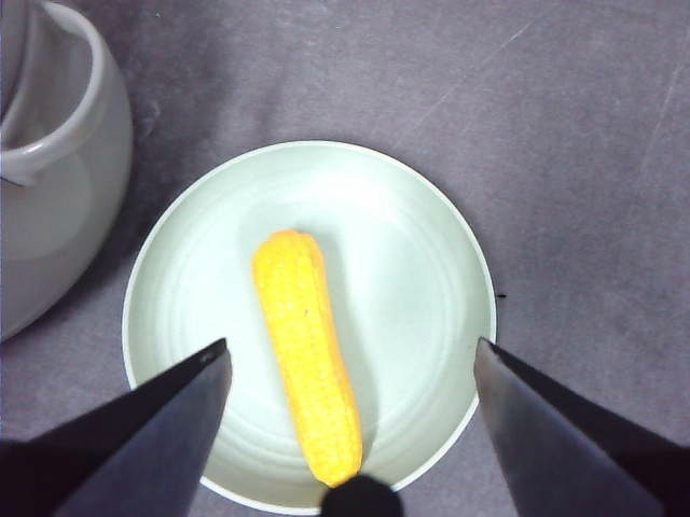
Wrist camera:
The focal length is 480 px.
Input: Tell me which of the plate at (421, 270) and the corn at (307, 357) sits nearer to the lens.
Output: the corn
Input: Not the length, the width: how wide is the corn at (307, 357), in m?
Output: about 0.033 meters
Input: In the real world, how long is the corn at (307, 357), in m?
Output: about 0.132 meters
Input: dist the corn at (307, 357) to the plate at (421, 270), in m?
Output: about 0.088 meters
